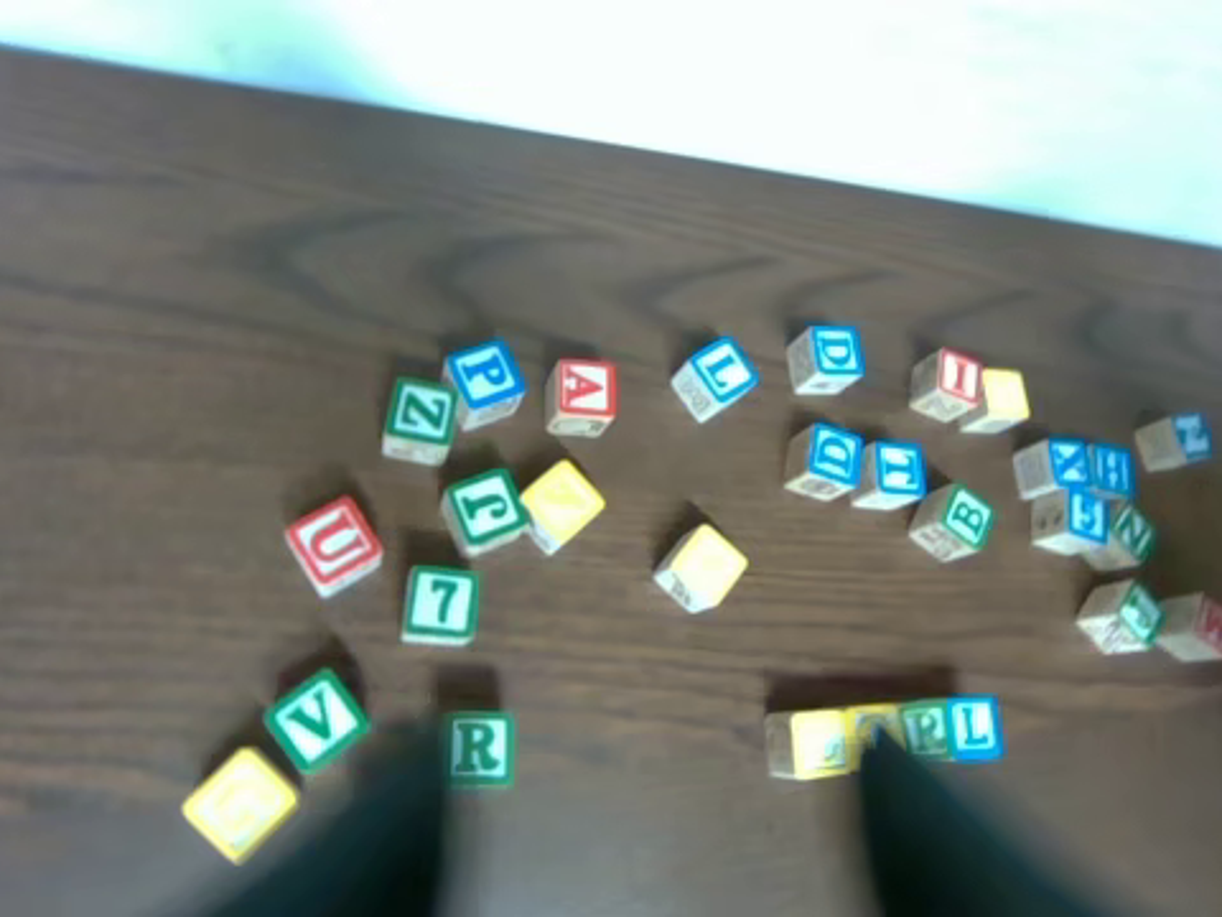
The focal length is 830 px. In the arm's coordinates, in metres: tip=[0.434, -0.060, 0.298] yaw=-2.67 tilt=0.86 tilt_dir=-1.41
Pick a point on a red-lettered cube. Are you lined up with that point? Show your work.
Red-lettered cube: at (332, 543)
Spot straight below the gripper: (415, 756)
Error right in the image ≈ -0.045 m
Error up in the image ≈ 0.086 m
Image right, in the arm's axes = (cos(yaw), sin(yaw)) = (cos(-2.67), sin(-2.67)) = (-0.891, -0.454)
Image up, in the arm's axes = (-sin(yaw), cos(yaw)) = (0.454, -0.891)
Move = error right × image right + error up × image up = -0.045 × (-0.891, -0.454) + 0.086 × (0.454, -0.891) = (0.079, -0.056) m
New position = tip + move = (0.434, -0.060) + (0.079, -0.056) = (0.513, -0.116) m
Distance to move = √(0.079² + (-0.056)²) = 0.097 m
Lined up (within 0.02 m)? 0.097 ≥ 0.02, so no
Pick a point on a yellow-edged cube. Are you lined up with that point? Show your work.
Yellow-edged cube: at (706, 564)
Spot straight below the gripper: (415, 756)
Error right in the image ≈ 0.127 m
Error up in the image ≈ 0.090 m
Image right, in the arm's axes = (cos(yaw), sin(yaw)) = (cos(-2.67), sin(-2.67)) = (-0.891, -0.454)
Image up, in the arm's axes = (-sin(yaw), cos(yaw)) = (0.454, -0.891)
Move = error right × image right + error up × image up = 0.127 × (-0.891, -0.454) + 0.090 × (0.454, -0.891) = (-0.072, -0.138) m
New position = tip + move = (0.434, -0.060) + (-0.072, -0.138) = (0.362, -0.198) m
Distance to move = √((-0.072)² + (-0.138)²) = 0.156 m
Lined up (within 0.02 m)? 0.156 ≥ 0.02, so no
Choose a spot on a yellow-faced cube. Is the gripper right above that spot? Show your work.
Yellow-faced cube: at (238, 806)
Spot straight below the gripper: (415, 756)
Error right in the image ≈ -0.067 m
Error up in the image ≈ -0.019 m
Image right, in the arm's axes = (cos(yaw), sin(yaw)) = (cos(-2.67), sin(-2.67)) = (-0.891, -0.454)
Image up, in the arm's axes = (-sin(yaw), cos(yaw)) = (0.454, -0.891)
Move = error right × image right + error up × image up = -0.067 × (-0.891, -0.454) + (-0.019) × (0.454, -0.891) = (0.051, 0.047) m
New position = tip + move = (0.434, -0.060) + (0.051, 0.047) = (0.485, -0.013) m
Distance to move = √(0.051² + 0.047²) = 0.069 m
Lined up (within 0.02 m)? 0.069 ≥ 0.02, so no
